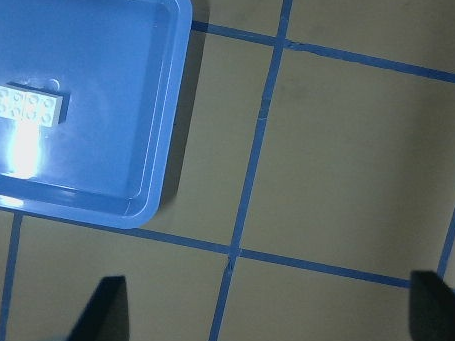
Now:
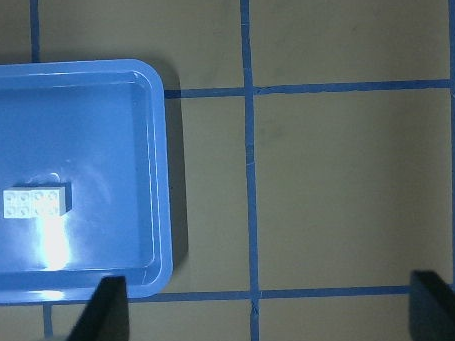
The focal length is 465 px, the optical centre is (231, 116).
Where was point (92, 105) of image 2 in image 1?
[110, 17]
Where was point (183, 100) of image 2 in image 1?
[208, 35]
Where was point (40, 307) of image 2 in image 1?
[11, 215]
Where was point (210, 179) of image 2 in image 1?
[217, 125]
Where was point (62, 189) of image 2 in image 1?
[59, 98]
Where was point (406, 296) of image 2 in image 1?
[383, 287]
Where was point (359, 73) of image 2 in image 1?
[399, 52]
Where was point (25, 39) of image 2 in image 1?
out of view
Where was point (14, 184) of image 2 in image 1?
[9, 81]
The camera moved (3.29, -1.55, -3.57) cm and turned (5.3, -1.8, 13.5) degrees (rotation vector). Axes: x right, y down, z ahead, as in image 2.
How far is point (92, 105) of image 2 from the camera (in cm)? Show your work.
Same point in image 1: (110, 17)
Lens distortion: small
With the camera's turn undone = (110, 17) rotated by (-5.3, 1.8, -13.5) degrees = (112, 90)
Parallax in x = 112 − 92 = 20 px
Pixels from centre = 112 − 231 = -119 px
Depth = (focal length × move right − pixels from centre × move ahead) / parallax = (465 × 3.29 − (-119) × (-3.57)) / 20 = (1529.85 − 424.83) / 20 = 1105.02 / 20 = 55.3 cm
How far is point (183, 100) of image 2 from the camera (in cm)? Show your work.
Same point in image 1: (208, 35)
Lens distortion: small
With the camera's turn undone = (208, 35) rotated by (-5.3, 1.8, -13.5) degrees = (210, 84)
Parallax in x = 210 − 183 = 27 px
Pixels from centre = 210 − 231 = -21 px
Depth = (focal length × move right − pixels from centre × move ahead) / parallax = (465 × 3.29 − (-21) × (-3.57)) / 27 = (1529.85 − 74.97) / 27 = 1454.88 / 27 = 53.9 cm
